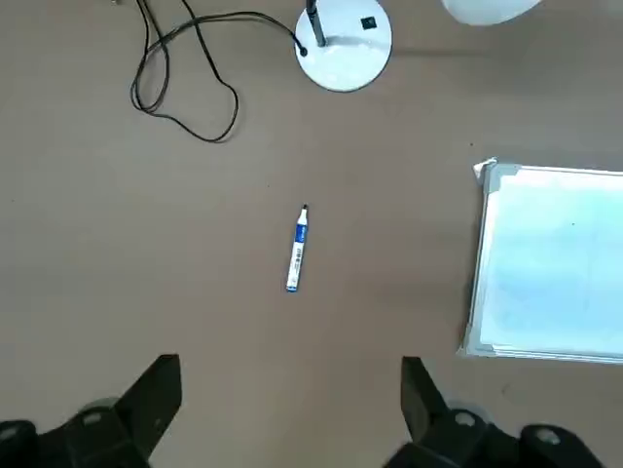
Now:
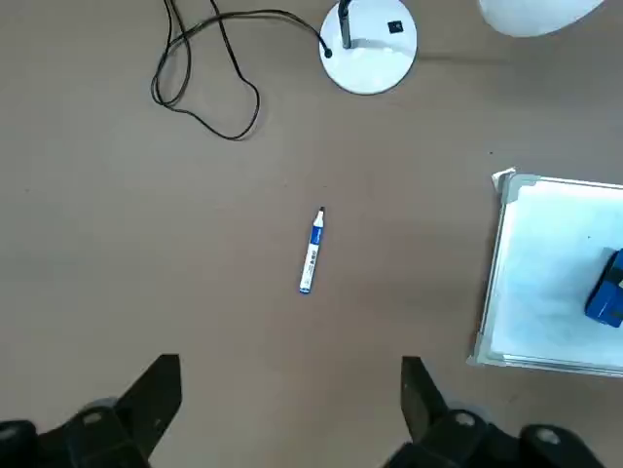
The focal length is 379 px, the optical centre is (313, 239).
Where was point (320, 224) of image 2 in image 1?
[304, 222]
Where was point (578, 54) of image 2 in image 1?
[553, 41]
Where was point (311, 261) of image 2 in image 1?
[297, 260]
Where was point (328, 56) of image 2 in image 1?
[303, 54]
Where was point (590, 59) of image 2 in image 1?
[565, 47]
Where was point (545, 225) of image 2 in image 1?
[529, 214]
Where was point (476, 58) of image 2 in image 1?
[452, 50]
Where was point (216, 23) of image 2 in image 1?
[192, 27]
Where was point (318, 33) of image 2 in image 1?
[293, 33]
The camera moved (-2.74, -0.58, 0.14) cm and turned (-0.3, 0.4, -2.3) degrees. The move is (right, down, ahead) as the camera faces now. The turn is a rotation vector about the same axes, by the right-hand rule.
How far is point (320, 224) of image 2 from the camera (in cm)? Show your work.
In image 1: (304, 222)
Lens distortion: small
Corrected for the turn = (304, 222) rotated by (0.3, -0.4, 2.3) degrees = (302, 220)
Disparity in x = 302 - 320 = -18 px
Pixels from centre = 302 - 313 = -11 px
Depth = (focal length * move right - pixels from centre * move ahead) / disparity = (379 * (-2.74) - (-11) * 0.14) / (-18) = (-1038.46 - (-1.54)) / (-18) = -1036.92 / (-18) = 57.6 cm
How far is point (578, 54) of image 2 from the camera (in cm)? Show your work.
In image 1: (553, 41)
Lens distortion: small
Corrected for the turn = (553, 41) rotated by (0.3, -0.4, 2.3) degrees = (558, 49)
Disparity in x = 558 - 578 = -20 px
Pixels from centre = 558 - 313 = 245 px
Depth = (focal length * move right - pixels from centre * move ahead) / disparity = (379 * (-2.74) - 245 * 0.14) / (-20) = (-1038.46 - 34.3) / (-20) = -1072.76 / (-20) = 53.6 cm
